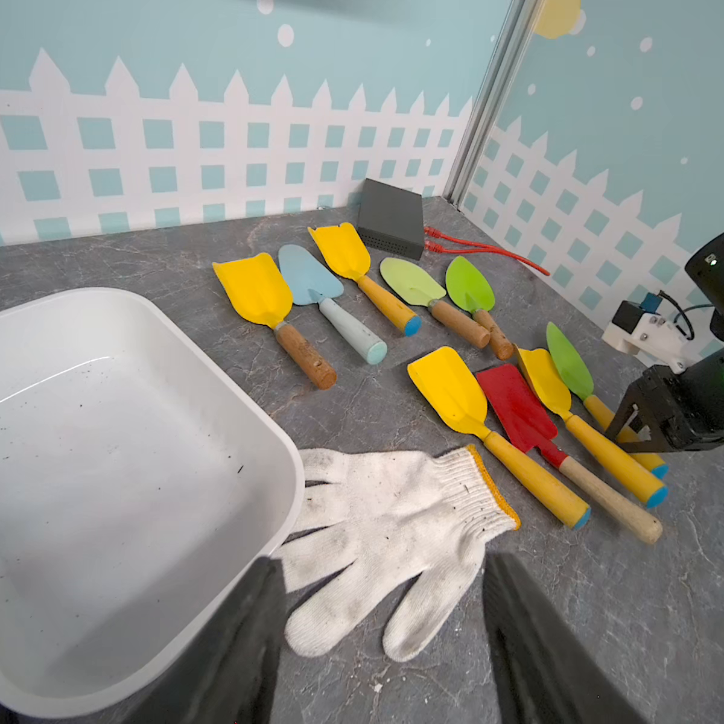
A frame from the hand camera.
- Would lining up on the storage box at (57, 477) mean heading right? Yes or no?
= no
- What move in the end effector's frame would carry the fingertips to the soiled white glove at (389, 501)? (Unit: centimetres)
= right: 0.9, down: 16.1 and forward: 17.8
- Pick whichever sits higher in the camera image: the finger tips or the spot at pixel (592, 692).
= the finger tips
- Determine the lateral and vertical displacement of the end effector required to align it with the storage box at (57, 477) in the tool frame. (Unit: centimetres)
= left: 22.1 and down: 11.0
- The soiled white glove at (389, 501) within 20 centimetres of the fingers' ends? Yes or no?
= no
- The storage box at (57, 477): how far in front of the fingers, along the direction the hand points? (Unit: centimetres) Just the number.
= 14.9
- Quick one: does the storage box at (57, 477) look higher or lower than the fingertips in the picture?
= higher
